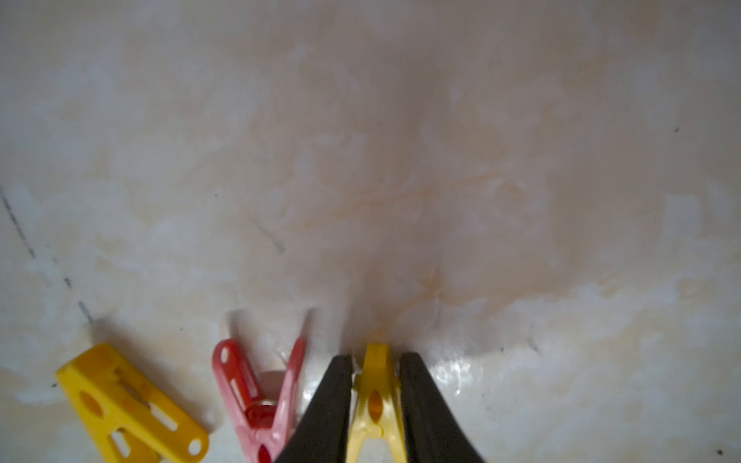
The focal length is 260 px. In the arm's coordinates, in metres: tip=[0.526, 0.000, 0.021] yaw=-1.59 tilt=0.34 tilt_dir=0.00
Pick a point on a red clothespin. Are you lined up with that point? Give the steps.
Red clothespin: pixel (263, 418)
Going straight down, the gripper lands at: (373, 376)
Error right in the image ≈ -0.041 m
Error up in the image ≈ -0.014 m
Image right, in the arm's axes = (cos(yaw), sin(yaw)) = (cos(-1.59), sin(-1.59)) = (-0.019, -1.000)
Image up, in the arm's axes = (-sin(yaw), cos(yaw)) = (1.000, -0.019)
Move = error right × image right + error up × image up = -0.041 × (-0.019, -1.000) + (-0.014) × (1.000, -0.019) = (-0.013, 0.041) m
Target = tip + move = (0.526, 0.000) + (-0.013, 0.041) = (0.513, 0.041) m
Distance to move = √((-0.013)² + 0.041²) = 0.043 m
Lined up (within 0.02 m)? 0.043 ≥ 0.02, so no
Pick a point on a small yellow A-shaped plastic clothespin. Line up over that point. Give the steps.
Small yellow A-shaped plastic clothespin: pixel (117, 401)
Going straight down, the gripper lands at: (373, 376)
Error right in the image ≈ -0.091 m
Error up in the image ≈ -0.006 m
Image right, in the arm's axes = (cos(yaw), sin(yaw)) = (cos(-1.59), sin(-1.59)) = (-0.019, -1.000)
Image up, in the arm's axes = (-sin(yaw), cos(yaw)) = (1.000, -0.019)
Move = error right × image right + error up × image up = -0.091 × (-0.019, -1.000) + (-0.006) × (1.000, -0.019) = (-0.004, 0.091) m
Target = tip + move = (0.526, 0.000) + (-0.004, 0.091) = (0.522, 0.091) m
Distance to move = √((-0.004)² + 0.091²) = 0.091 m
Lined up already (within 0.02 m)? 0.091 ≥ 0.02, so no
